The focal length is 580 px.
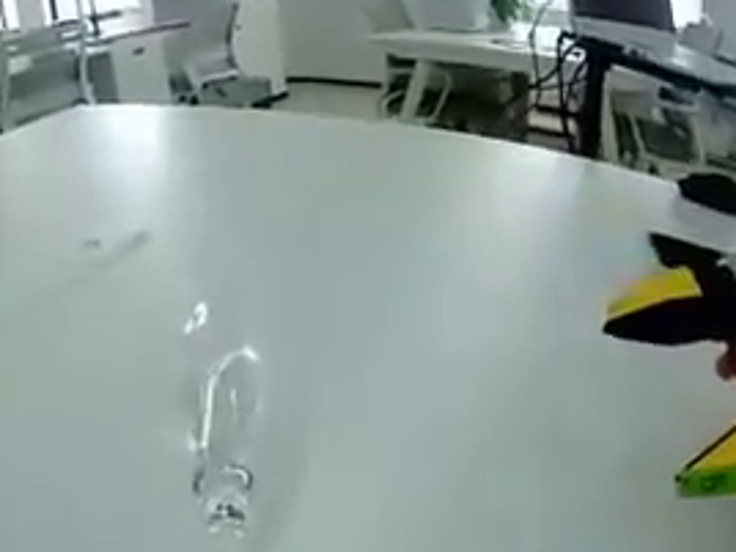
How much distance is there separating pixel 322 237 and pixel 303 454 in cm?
23.5

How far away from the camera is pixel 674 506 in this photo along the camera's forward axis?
0.235 m

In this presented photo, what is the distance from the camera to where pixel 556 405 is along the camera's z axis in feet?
0.970

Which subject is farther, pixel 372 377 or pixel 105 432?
pixel 372 377

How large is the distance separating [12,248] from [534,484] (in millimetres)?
458

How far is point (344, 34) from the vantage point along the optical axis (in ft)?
16.117

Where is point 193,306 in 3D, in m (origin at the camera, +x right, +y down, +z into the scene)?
(-0.114, 0.019, 0.367)

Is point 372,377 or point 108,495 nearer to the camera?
point 108,495

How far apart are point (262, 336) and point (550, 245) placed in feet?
0.856

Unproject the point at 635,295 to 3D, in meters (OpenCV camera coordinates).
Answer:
(0.121, 0.005, 0.239)

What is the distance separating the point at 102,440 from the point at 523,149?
2.034 ft

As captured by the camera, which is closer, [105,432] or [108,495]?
[108,495]

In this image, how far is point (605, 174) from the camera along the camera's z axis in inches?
25.76

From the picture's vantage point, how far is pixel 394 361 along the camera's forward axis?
323 mm

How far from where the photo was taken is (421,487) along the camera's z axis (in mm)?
243

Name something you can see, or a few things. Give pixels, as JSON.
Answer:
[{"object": "stemmed glass", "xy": [232, 501]}]

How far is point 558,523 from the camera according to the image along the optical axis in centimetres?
22.8

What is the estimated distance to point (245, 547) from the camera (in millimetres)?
208
